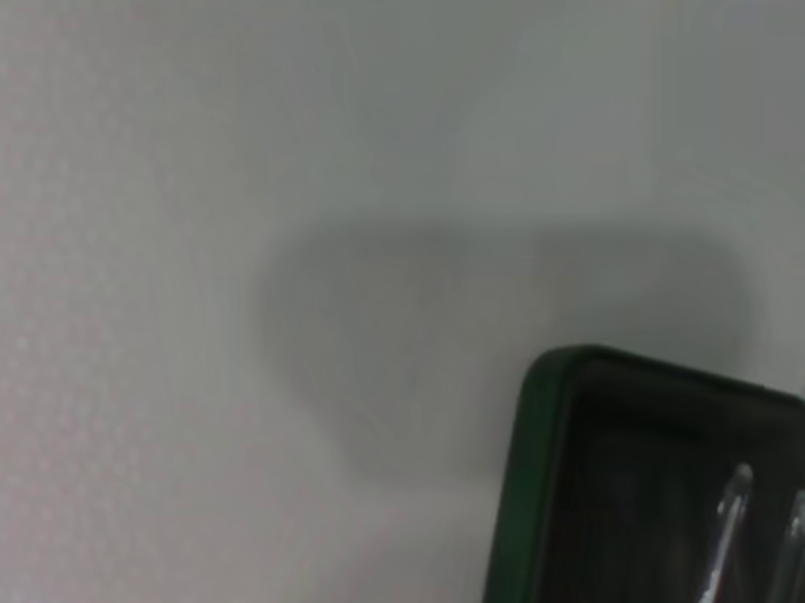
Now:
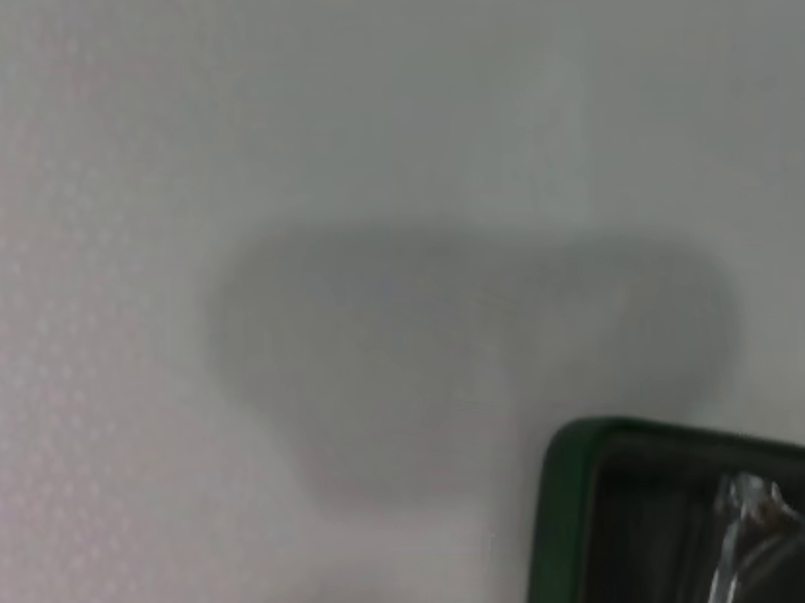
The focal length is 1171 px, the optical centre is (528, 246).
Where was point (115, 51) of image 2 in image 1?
out of view
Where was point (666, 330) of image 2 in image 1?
[653, 280]
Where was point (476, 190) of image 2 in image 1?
[475, 131]
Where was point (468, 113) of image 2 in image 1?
[472, 56]
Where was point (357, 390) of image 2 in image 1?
[348, 310]
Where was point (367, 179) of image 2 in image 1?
[370, 110]
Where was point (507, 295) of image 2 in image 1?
[499, 234]
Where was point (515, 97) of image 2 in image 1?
[519, 45]
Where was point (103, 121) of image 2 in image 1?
[121, 33]
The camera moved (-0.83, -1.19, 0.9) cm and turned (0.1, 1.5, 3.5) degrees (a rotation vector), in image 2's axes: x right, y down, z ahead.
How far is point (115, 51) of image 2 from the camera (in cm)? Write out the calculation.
Same point in image 1: out of view, so can't triangulate
Estimated depth ≈ 20.3 cm
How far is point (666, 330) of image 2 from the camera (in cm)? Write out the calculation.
Same point in image 1: (653, 280)
Lens distortion: small
Corrected for the turn = (653, 280) rotated by (-0.1, -1.5, -3.5) degrees = (624, 275)
Shift in y = 275 - 330 = -55 px
Pixels from centre = 275 - 246 = 29 px
Depth = (focal length × move down - pixels from centre × move ahead) / shift = (1171 × (-1.19) - 29 × 0.9) / (-55) = (-1393.49 - 26.1) / (-55) = -1419.59 / (-55) = 25.8 cm
